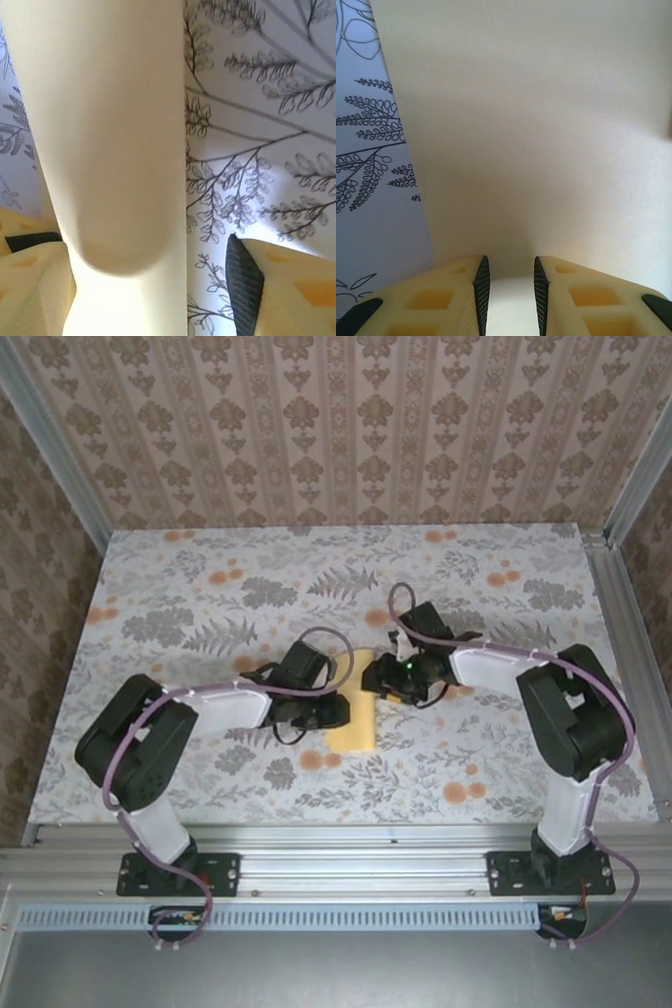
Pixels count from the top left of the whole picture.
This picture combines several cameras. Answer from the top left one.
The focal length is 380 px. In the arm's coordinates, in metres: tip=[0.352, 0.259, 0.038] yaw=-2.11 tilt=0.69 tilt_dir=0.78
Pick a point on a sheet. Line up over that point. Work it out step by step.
Sheet: at (95, 75)
Where the gripper would land: (169, 243)
Error right in the image ~ -0.007 m
Error up in the image ~ 0.046 m
Image right, in the arm's axes = (cos(yaw), sin(yaw)) = (cos(-2.11), sin(-2.11)) = (-0.513, -0.858)
Image up, in the arm's axes = (-sin(yaw), cos(yaw)) = (0.858, -0.513)
Move = error right * image right + error up * image up = -0.007 * (-0.513, -0.858) + 0.046 * (0.858, -0.513) = (0.043, -0.018) m
New position = tip + move = (0.352, 0.259) + (0.043, -0.018) = (0.395, 0.241) m
Distance to move = sqrt(0.043**2 + (-0.018)**2) = 0.047 m
Lined up before moving (within 0.02 m)? 0.047 >= 0.02, so no
